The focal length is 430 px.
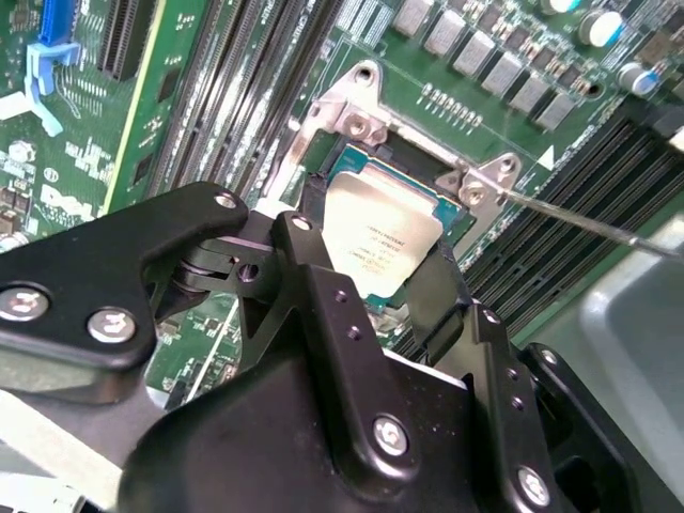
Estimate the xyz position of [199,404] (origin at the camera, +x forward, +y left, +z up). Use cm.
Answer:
(6.2, 2.1, -2.2)

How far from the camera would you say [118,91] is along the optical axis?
0.136 metres

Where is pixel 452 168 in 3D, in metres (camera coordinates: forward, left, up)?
(0.142, -0.038, 0.029)

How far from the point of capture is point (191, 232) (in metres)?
0.091

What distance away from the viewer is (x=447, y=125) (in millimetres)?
136

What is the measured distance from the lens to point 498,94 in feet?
0.405

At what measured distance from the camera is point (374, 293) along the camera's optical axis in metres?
0.165

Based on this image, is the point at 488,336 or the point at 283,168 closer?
the point at 488,336

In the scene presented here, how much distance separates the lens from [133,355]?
2.37 inches

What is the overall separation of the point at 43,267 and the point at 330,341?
47 mm

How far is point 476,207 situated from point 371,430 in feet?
0.345

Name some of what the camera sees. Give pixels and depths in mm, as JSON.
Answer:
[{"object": "cpu", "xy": [377, 241], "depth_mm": 151}]

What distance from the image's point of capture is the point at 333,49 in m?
0.125

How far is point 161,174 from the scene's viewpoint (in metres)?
0.147

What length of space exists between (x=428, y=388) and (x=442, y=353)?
0.038 metres

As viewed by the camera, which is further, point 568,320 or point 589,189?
point 568,320

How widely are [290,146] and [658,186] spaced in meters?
0.124

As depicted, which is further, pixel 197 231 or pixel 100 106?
pixel 100 106
